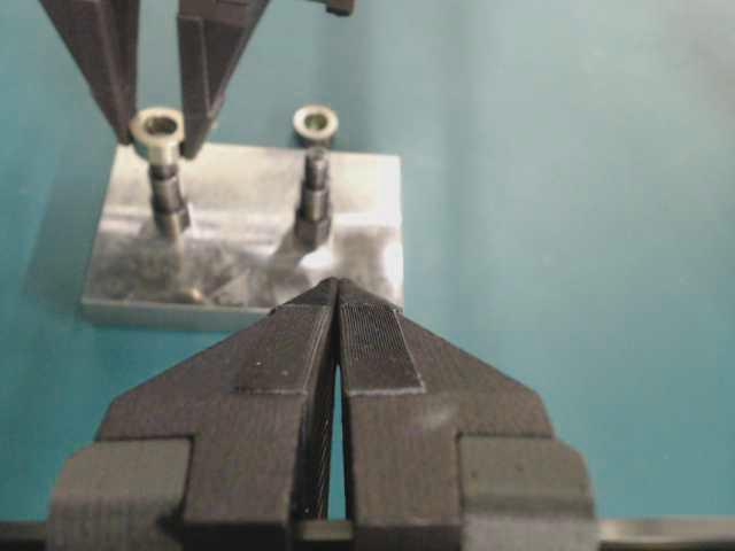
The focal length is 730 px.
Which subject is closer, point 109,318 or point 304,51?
point 109,318

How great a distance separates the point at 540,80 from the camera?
18.44 inches

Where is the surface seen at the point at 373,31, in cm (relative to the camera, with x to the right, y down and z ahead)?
(1.3, -15.8, 48.1)

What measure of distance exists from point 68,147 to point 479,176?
0.233m

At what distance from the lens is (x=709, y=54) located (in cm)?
49.8

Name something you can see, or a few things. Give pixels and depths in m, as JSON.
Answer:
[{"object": "washer", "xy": [157, 124], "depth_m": 0.297}, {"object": "shaft", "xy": [170, 200], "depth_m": 0.335}]

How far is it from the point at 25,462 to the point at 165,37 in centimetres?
27.5

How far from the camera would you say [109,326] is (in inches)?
13.79

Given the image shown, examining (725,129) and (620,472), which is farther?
(725,129)

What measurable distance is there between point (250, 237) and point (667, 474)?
224 mm

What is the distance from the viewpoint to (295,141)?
42.3cm

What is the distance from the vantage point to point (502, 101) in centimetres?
45.5

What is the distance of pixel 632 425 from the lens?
0.345 m

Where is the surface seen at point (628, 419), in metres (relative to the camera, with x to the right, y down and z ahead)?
(0.131, 0.071, 0.347)

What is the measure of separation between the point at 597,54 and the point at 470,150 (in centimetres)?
13.3

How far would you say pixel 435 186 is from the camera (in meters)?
0.414

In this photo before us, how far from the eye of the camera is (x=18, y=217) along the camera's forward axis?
38.0 centimetres
